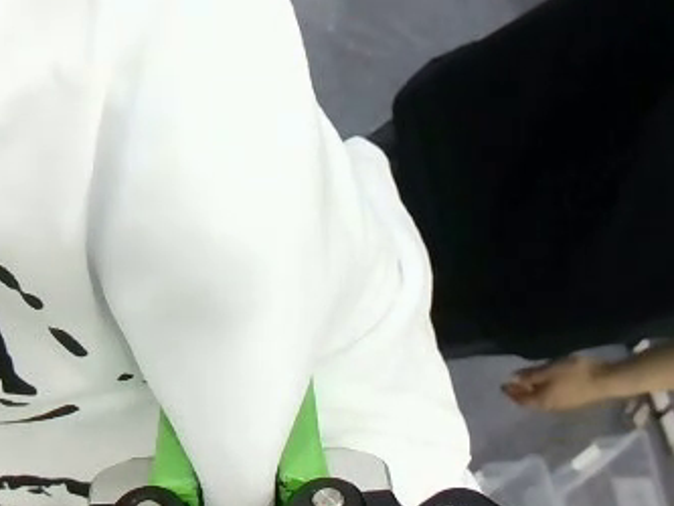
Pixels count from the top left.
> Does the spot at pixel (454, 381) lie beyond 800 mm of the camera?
Yes
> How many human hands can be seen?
One human hand can be seen.
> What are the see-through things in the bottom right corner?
They look like clear plastic containers.
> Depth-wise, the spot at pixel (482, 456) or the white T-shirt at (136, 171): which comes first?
The white T-shirt at (136, 171)
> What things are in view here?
In view are a white garment with black markings, a gripper with green fingers, a large black area, a person's hand and forearm, and some clear plastic containers on a grey surface.
